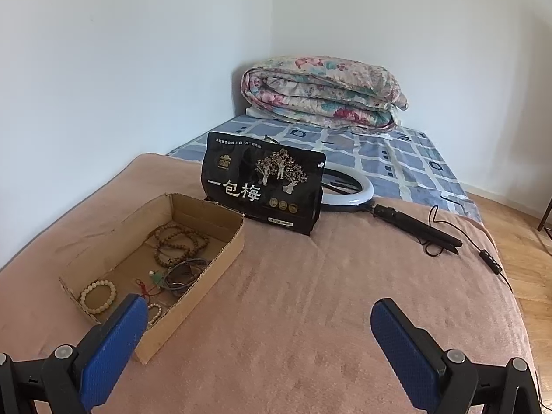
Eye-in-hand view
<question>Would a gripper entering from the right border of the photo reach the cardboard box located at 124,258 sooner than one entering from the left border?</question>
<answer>no</answer>
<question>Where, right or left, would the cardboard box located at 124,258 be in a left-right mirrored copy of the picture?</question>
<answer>right</answer>
